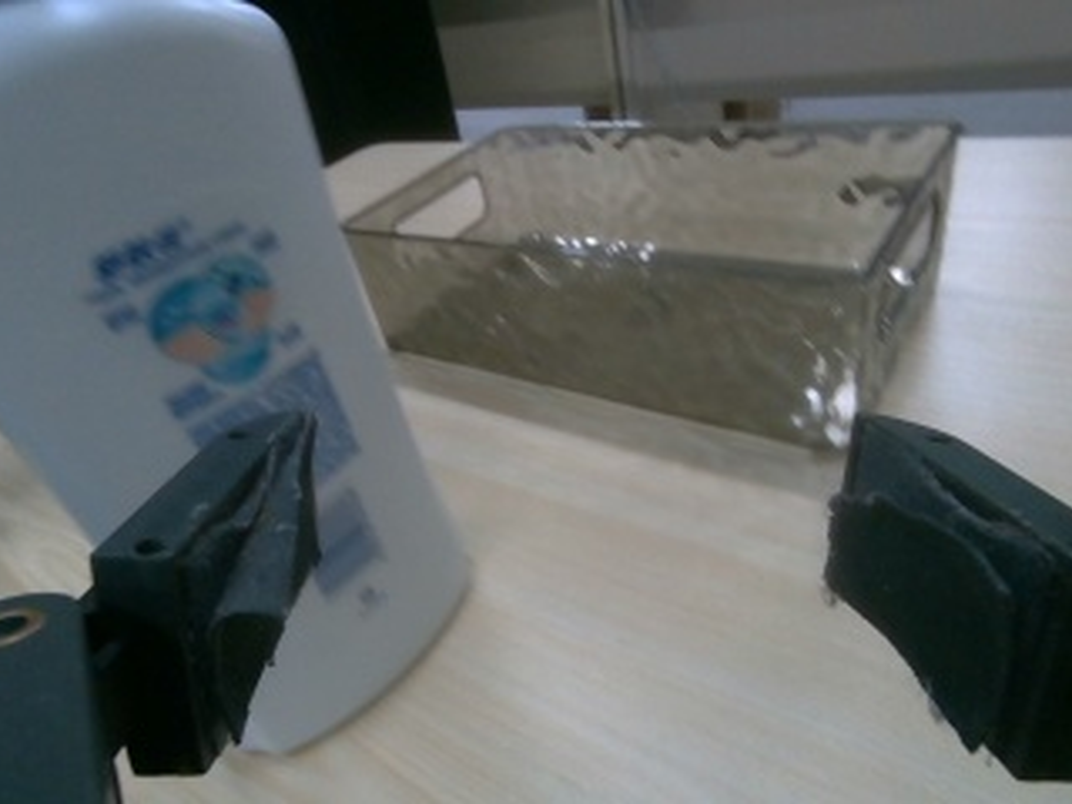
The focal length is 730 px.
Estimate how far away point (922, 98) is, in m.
1.51
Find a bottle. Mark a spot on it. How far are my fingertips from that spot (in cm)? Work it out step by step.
Where the fingertips would meet: at (565, 457), depth ≈ 11.2 cm
Bottle: at (61, 189), depth ≈ 13.6 cm
Ahead = object depth − fingertip depth = 13.6 − 11.2 = 2.4 cm
Right of the fingertips ≈ -9.3 cm
Down from the fingertips ≈ -4.9 cm
Straight-line distance = √(ahead² + right² + down²) = √(2.4² + (-9.3)² + (-4.9)²) = 10.8 cm
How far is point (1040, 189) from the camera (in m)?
0.41
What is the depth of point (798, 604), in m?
0.24
